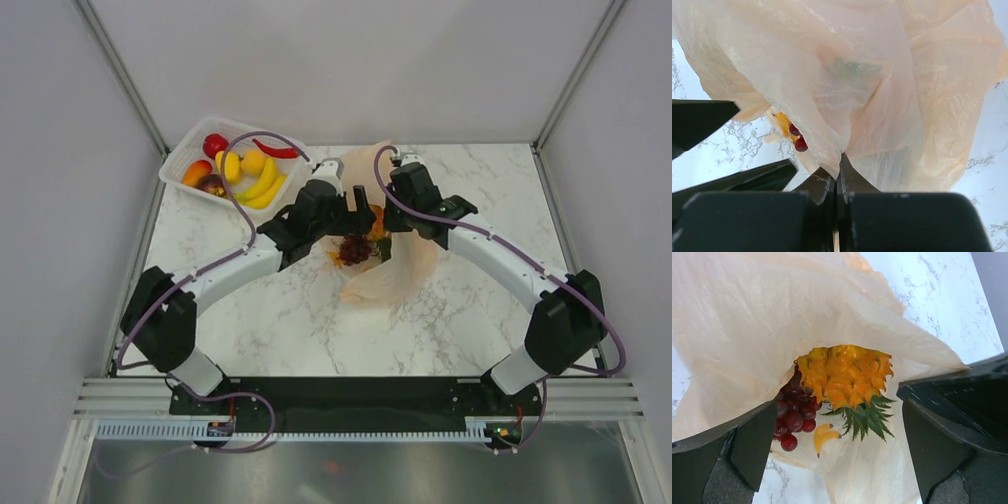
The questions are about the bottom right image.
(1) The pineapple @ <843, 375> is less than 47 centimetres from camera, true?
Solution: yes
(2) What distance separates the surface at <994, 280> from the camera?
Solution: I'd estimate 56 centimetres.
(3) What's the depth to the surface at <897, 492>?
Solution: It's about 35 centimetres away.
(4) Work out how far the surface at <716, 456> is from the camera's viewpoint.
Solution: Approximately 7 centimetres.
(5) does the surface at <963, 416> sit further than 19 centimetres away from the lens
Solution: no
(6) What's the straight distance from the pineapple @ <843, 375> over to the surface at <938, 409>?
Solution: It comes to 9 centimetres.
